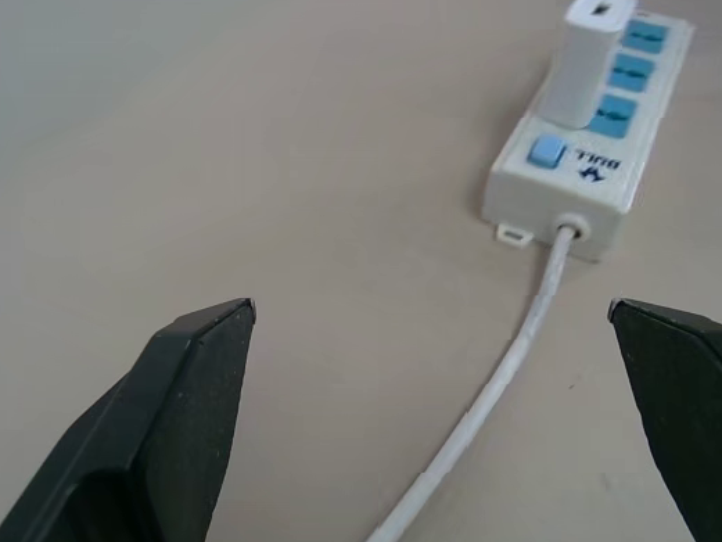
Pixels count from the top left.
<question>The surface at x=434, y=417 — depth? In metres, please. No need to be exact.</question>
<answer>0.19 metres.</answer>
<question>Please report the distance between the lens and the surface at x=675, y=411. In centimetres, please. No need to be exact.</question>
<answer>8 centimetres.</answer>
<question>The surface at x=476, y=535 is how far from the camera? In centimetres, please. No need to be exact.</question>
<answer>16 centimetres.</answer>
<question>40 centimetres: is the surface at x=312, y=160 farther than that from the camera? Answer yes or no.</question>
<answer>No.</answer>
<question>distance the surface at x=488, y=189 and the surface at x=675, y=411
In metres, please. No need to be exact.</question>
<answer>0.16 metres.</answer>
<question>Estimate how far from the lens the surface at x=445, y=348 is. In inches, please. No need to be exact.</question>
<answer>8 inches.</answer>
